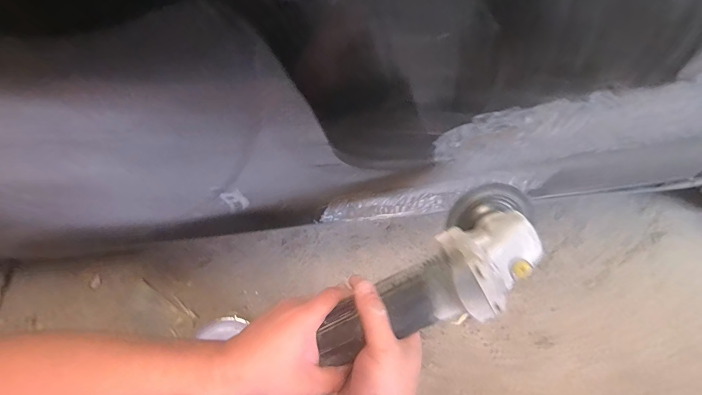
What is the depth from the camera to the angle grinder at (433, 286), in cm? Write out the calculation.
Edges: (323, 366), (522, 192)
Real size across the view ~ 24.8 cm
Size in the image = sqrt((522 - 323)**2 + (366 - 192)**2) = 264 px
Focal length ~ 350 px
Depth = focal length * real size / size in the image = 350 * 24.8 / 264 = 32.9 cm
